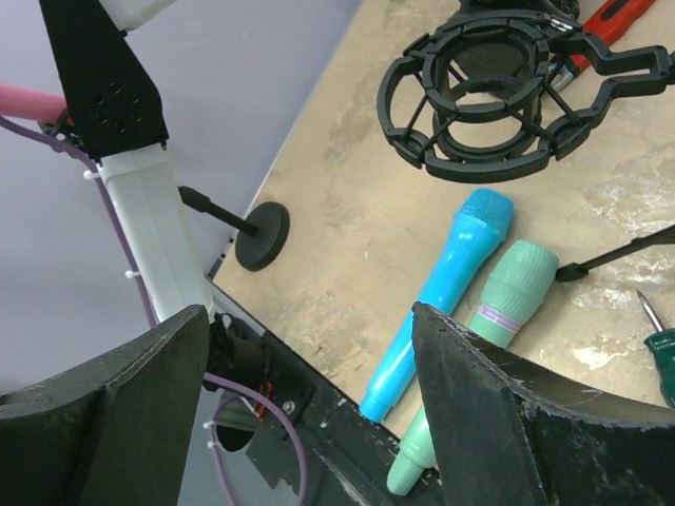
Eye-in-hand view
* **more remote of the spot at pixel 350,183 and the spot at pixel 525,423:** The spot at pixel 350,183.
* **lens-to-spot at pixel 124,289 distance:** 73.1 centimetres.
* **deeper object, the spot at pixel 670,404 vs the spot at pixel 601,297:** The spot at pixel 601,297.
